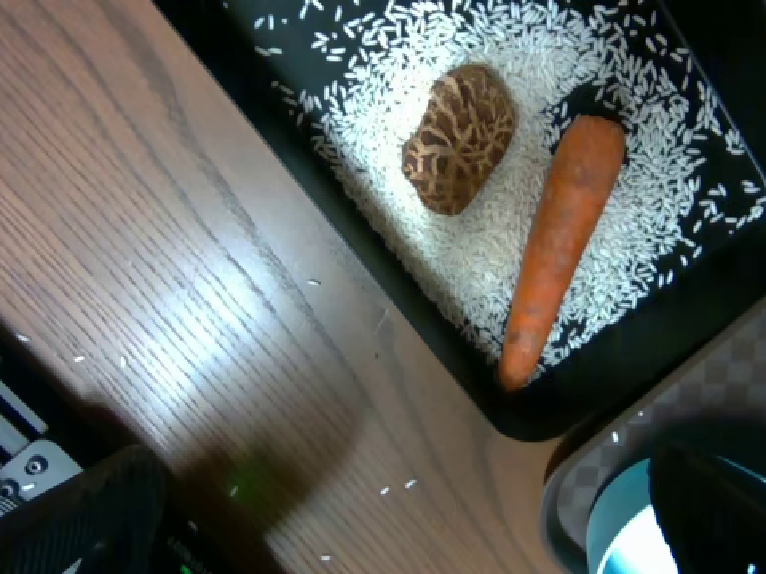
Ignoring sideways offset, the black tray at pixel column 728, row 31 is ahead of the fingertips along the gripper's pointing direction by 16.8 centimeters.
Measured from the fingertips, the carrot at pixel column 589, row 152 is 16.9 centimeters away.
In the eye-in-hand camera, the up/down gap between the gripper's aim and the black tray at pixel column 728, row 31 is 7.5 centimeters up.
The lateral shift required before the jaws line up with the black tray at pixel column 728, row 31 is 13.3 centimeters to the right.
